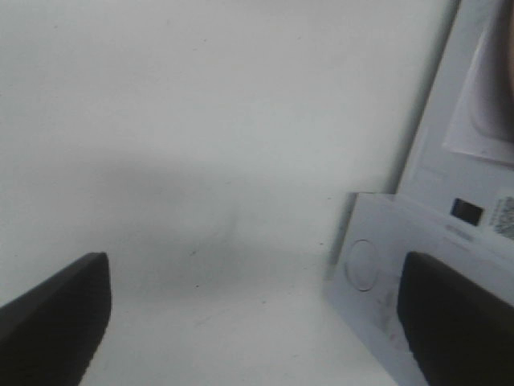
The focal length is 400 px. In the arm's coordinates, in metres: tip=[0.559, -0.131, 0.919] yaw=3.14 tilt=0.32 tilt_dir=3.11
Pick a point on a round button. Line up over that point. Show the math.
Round button: pixel (361, 265)
Where the gripper would land: (174, 137)
Error right in the image ~ 0.120 m
Error up in the image ~ -0.090 m
Image right, in the arm's axes = (cos(yaw), sin(yaw)) = (cos(3.14), sin(3.14)) = (-1.000, 0.002)
Image up, in the arm's axes = (-sin(yaw), cos(yaw)) = (-0.002, -1.000)
Move = error right * image right + error up * image up = 0.120 * (-1.000, 0.002) + (-0.090) * (-0.002, -1.000) = (-0.120, 0.090) m
Target = tip + move = (0.559, -0.131) + (-0.120, 0.090) = (0.439, -0.041) m
Length of the move = sqrt((-0.120)**2 + 0.090**2) = 0.150 m
Lined up already (within 0.02 m)? 0.150 >= 0.02, so no
